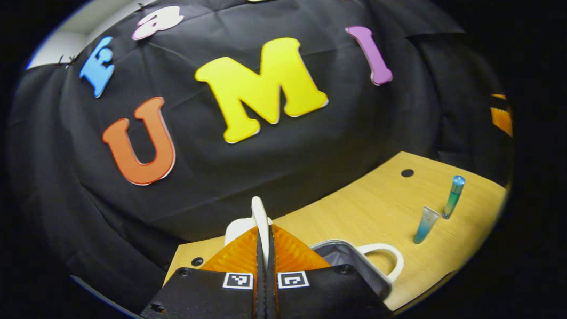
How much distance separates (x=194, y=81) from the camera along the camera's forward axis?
42.4cm

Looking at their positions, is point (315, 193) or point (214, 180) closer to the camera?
point (214, 180)

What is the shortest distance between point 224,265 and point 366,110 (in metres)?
0.67

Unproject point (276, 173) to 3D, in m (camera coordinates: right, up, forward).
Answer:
(-0.022, -0.052, 0.559)

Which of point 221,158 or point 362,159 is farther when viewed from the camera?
point 362,159

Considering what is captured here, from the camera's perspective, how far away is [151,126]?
42.8 cm

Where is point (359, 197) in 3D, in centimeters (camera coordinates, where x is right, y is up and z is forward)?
(26.7, -15.0, 53.9)

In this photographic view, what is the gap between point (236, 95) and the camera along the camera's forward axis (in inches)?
18.07

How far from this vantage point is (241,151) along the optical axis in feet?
1.68

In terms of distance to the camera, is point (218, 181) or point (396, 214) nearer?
point (396, 214)

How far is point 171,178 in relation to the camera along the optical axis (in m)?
0.48

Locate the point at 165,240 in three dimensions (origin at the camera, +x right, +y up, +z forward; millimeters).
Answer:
(-510, -422, 536)

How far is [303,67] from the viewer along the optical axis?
474mm

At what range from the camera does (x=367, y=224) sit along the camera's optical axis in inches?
16.27

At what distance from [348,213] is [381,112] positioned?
0.46m

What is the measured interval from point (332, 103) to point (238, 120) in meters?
0.32

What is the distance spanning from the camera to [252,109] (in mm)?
484

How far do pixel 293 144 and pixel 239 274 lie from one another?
49.6 cm

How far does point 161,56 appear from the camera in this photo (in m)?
0.36

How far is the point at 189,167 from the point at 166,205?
20.8 centimetres

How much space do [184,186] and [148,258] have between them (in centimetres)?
49.9
